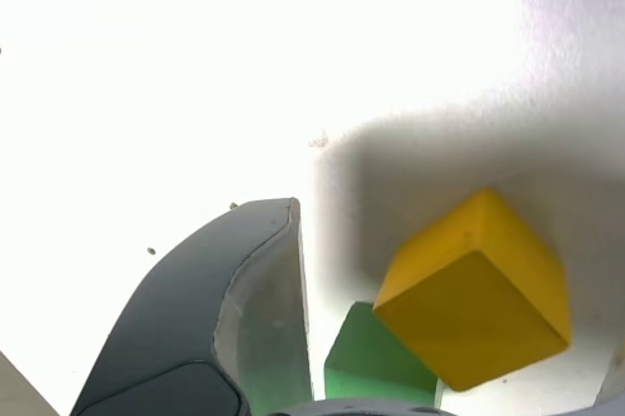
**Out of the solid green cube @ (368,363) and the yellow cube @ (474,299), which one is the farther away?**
That's the solid green cube.

